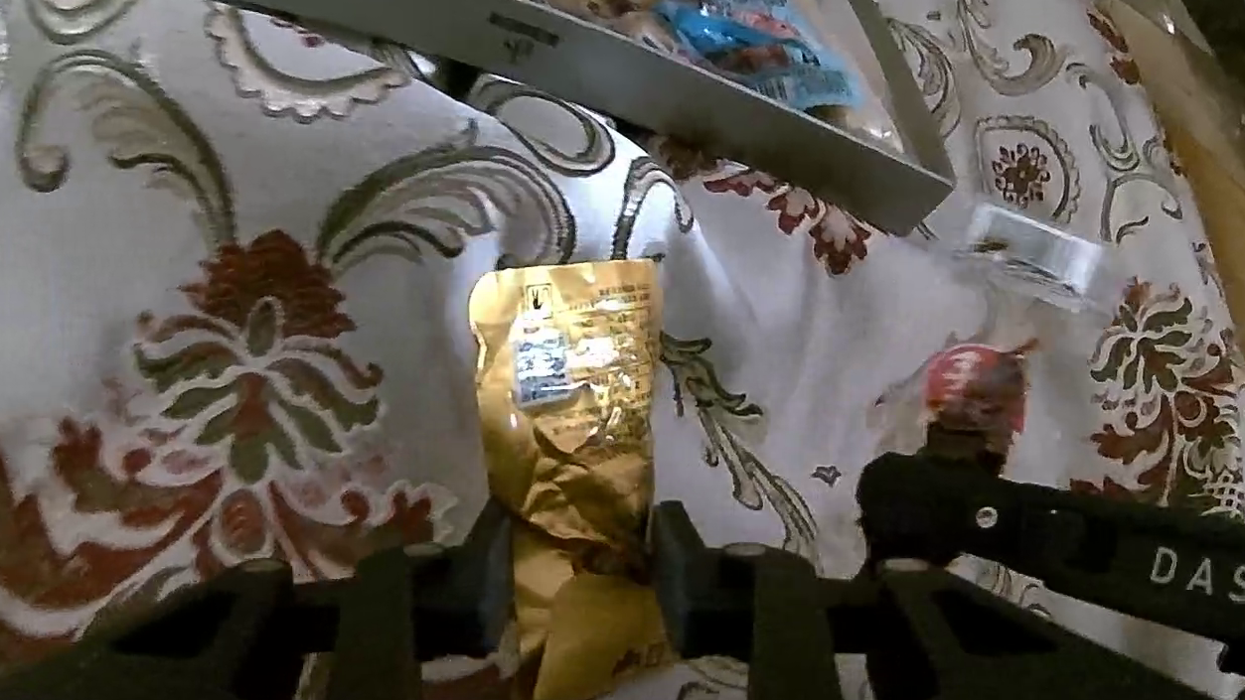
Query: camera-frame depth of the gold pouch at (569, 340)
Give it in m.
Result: Depth: 0.143 m.
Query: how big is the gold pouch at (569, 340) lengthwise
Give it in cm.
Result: I make the gold pouch at (569, 340) about 8.5 cm.
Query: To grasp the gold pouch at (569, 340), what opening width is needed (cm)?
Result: 3.1 cm
